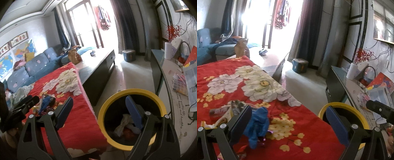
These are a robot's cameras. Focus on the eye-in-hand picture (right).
Query: Checking: how far is the spot at pixel (x=273, y=27) from my camera right now?
Result: 2.21 m
Query: the depth at the spot at pixel (x=281, y=142)?
Result: 0.17 m
Query: What's the depth to the spot at pixel (x=321, y=31)?
Result: 1.82 m
Query: What is the distance between the camera and the blue glove seen at (x=258, y=125)?
Result: 0.15 m
